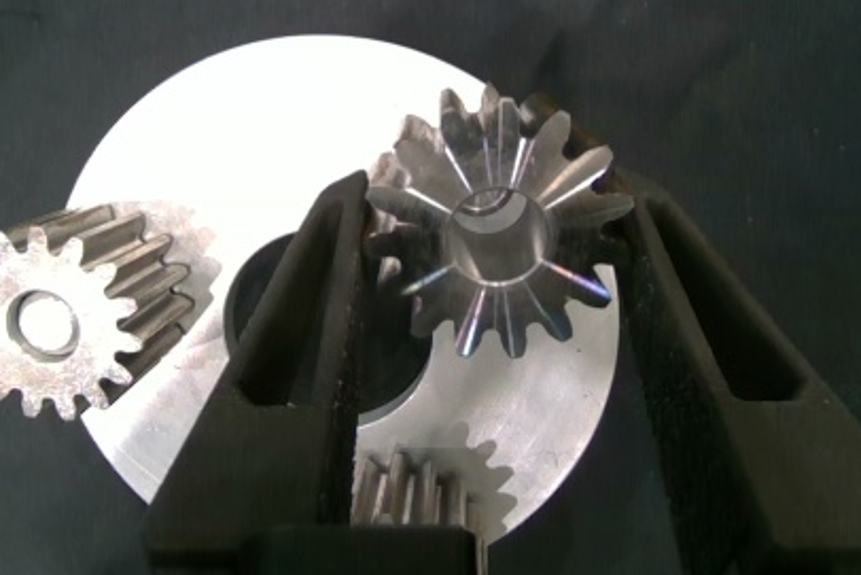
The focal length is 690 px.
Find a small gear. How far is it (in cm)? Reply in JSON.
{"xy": [77, 308], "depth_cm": 13.8}
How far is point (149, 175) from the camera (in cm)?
15.7
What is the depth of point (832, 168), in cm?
15.7
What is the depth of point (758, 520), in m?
0.066
